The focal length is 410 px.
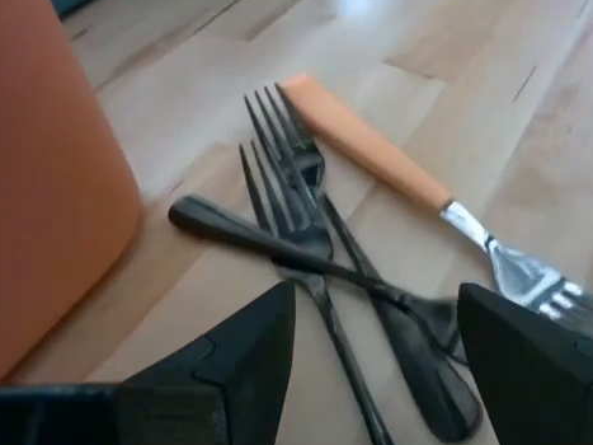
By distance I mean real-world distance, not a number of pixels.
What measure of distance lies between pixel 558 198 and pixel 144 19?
29.2 cm

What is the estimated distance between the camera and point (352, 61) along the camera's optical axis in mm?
235

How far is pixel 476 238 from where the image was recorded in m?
0.151

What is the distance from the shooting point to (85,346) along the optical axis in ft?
0.524

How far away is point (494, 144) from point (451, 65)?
6.4 centimetres

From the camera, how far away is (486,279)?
0.475 feet

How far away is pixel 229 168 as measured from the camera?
20.2 cm

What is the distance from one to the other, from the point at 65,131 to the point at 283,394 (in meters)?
0.111

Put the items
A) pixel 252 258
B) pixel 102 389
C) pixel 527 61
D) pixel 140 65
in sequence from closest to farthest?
pixel 102 389 → pixel 252 258 → pixel 527 61 → pixel 140 65

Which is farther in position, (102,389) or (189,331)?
(189,331)

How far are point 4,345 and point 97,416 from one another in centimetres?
13.9

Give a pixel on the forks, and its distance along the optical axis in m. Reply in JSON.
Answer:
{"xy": [299, 224], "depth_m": 0.173}

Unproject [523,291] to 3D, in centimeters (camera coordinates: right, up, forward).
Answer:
(8.0, -2.4, 13.6)

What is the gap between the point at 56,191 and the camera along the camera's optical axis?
0.142 meters

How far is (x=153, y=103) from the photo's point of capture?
24.3cm

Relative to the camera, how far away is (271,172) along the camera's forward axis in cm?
19.5

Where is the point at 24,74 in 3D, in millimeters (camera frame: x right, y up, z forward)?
(-76, 42, 124)

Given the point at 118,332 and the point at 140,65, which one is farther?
the point at 140,65
